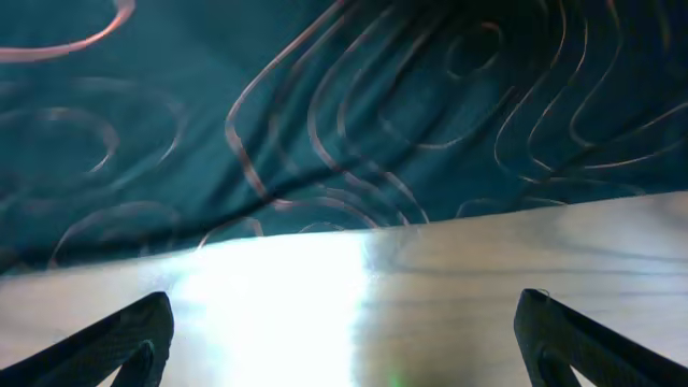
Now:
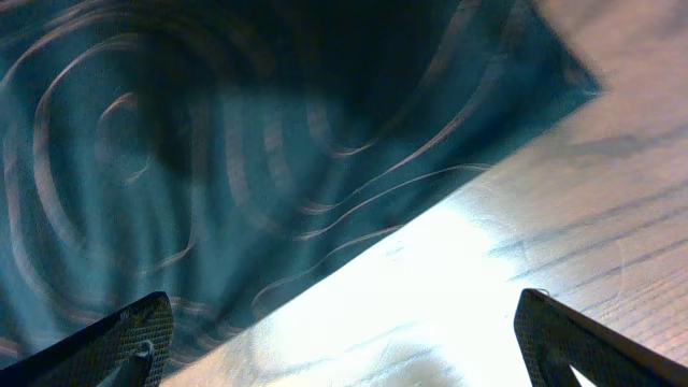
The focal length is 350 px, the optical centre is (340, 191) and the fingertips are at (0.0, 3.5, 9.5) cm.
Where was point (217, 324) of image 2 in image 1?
[419, 209]
